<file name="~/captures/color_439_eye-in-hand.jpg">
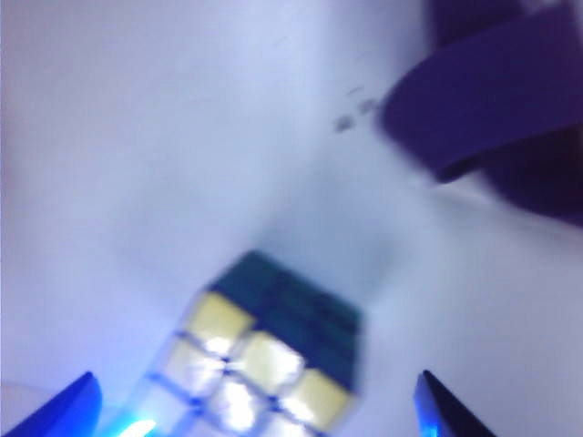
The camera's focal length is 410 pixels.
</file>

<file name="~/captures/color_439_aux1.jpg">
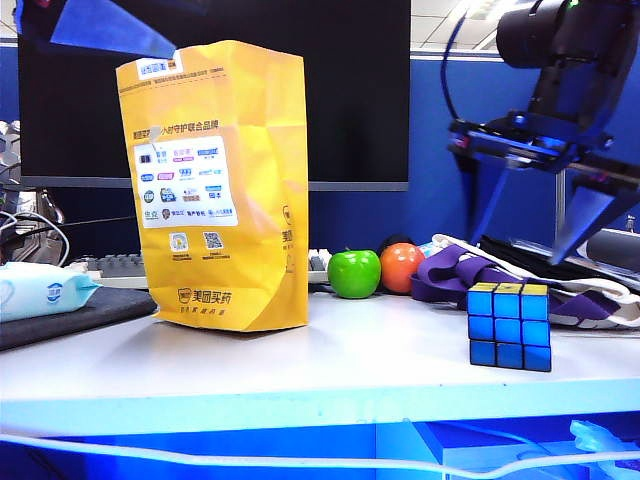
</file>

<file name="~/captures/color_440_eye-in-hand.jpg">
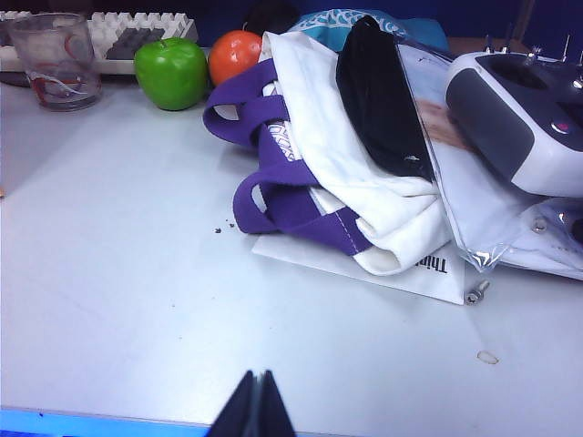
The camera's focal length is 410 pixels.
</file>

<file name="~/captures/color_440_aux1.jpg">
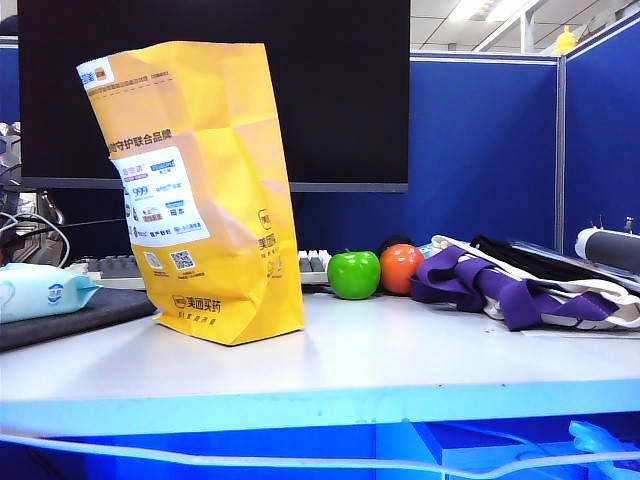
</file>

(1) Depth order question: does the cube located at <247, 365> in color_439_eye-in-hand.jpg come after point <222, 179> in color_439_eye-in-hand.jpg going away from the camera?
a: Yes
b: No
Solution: b: No
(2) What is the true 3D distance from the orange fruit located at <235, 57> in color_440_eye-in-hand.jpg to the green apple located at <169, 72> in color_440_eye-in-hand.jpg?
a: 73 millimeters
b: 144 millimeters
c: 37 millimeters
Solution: a: 73 millimeters
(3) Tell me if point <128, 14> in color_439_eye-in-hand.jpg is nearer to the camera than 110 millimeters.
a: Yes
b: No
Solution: b: No
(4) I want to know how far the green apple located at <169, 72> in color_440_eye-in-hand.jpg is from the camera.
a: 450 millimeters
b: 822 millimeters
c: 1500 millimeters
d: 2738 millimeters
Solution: a: 450 millimeters
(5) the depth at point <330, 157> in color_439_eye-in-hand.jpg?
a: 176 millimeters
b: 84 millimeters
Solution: a: 176 millimeters
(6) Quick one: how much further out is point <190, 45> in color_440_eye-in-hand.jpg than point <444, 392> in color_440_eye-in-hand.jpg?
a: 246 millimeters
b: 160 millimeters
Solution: a: 246 millimeters
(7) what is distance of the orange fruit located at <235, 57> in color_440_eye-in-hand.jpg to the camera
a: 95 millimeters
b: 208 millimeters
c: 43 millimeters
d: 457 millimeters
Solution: d: 457 millimeters
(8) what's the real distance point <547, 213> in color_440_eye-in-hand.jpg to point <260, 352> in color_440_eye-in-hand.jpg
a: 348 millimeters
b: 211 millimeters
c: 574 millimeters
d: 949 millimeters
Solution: b: 211 millimeters
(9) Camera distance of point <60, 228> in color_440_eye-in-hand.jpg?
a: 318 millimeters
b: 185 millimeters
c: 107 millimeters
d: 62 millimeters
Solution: a: 318 millimeters
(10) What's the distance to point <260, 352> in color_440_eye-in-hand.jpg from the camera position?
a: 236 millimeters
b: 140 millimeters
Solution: a: 236 millimeters
